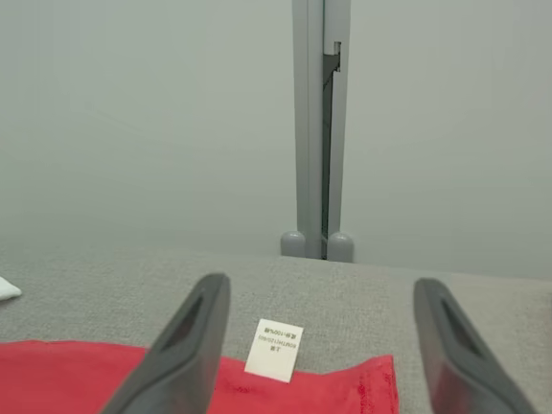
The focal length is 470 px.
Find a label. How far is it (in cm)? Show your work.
Location: (275, 342)
Edge pixels: (267, 376), (280, 323)
Span in the image = sqrt((280 - 267)^2 + (376 - 323)^2) = 55 px
Physical span ≈ 2.9 cm
Depth = focal length * physical span / span in the image = 470 * 2.9 / 55 = 24.8 cm
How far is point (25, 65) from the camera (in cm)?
64.9
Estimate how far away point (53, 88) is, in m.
0.658
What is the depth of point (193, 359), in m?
0.080
